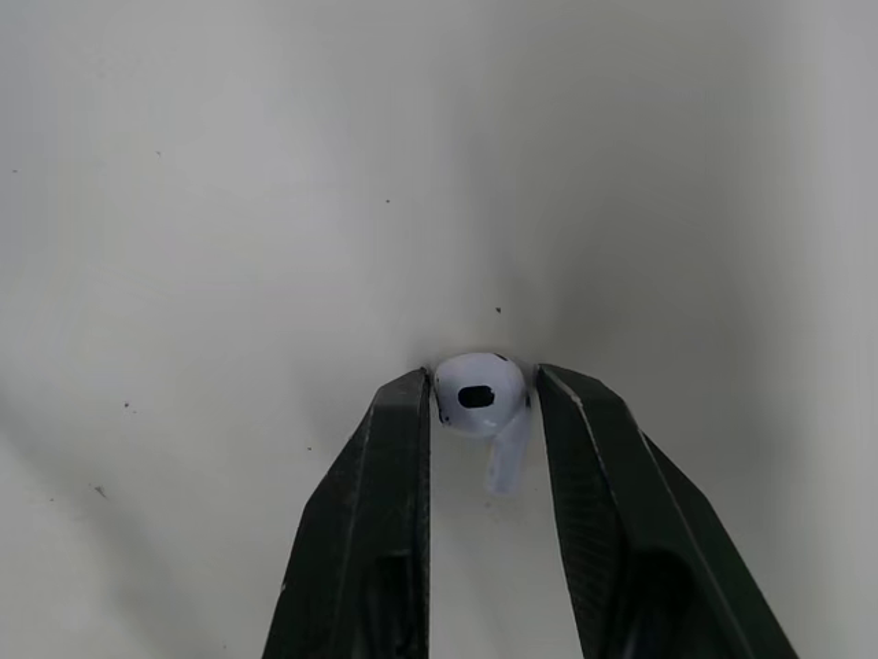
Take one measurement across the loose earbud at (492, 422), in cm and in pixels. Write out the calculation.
True span ≈ 1.5 cm
Endpoints: (455, 431), (529, 415)
Span in the image = sqrt((529 - 455)^2 + (431 - 415)^2) = 76 px
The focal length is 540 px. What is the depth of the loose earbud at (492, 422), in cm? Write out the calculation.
Depth = focal length * true span / span in the image = 540 * 1.5 / 76 = 10.7 cm
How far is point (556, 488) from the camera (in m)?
0.08
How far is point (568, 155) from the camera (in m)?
0.09
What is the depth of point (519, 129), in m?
0.09
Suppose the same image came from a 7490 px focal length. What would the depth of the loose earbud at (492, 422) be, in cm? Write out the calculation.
Depth = focal length * true span / span in the image = 7490 * 1.5 / 76 = 147.8 cm
